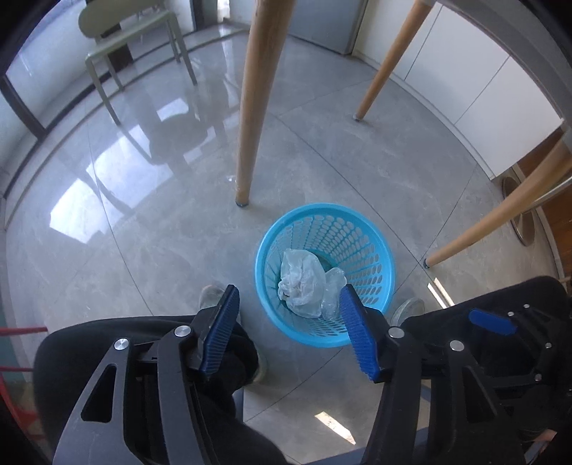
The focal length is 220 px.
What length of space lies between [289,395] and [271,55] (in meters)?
0.765

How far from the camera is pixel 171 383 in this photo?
0.048m

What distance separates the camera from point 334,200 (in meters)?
0.709

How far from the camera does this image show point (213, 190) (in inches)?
27.14

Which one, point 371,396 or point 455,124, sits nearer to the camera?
point 371,396

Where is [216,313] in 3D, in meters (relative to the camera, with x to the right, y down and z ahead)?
(-0.032, 0.034, 0.090)

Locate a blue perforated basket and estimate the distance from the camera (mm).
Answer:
(372, 233), 419 mm

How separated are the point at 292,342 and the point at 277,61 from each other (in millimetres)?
640

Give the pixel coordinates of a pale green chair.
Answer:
(125,39)

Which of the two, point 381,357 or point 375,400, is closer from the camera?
point 381,357

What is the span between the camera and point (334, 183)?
727 millimetres

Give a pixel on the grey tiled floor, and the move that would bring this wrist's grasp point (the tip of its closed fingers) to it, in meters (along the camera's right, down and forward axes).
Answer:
(143, 233), offset (-0.495, -0.046, 0.498)

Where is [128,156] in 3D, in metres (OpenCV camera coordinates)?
(-0.692, -0.343, 0.713)

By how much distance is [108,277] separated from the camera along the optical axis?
57.1 centimetres

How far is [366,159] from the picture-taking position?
2.531ft

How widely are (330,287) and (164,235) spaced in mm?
531

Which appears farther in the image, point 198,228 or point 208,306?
point 198,228

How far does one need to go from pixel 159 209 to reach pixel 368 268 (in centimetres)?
66.9

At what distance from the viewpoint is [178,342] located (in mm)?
67

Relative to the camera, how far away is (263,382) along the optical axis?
20.86 inches
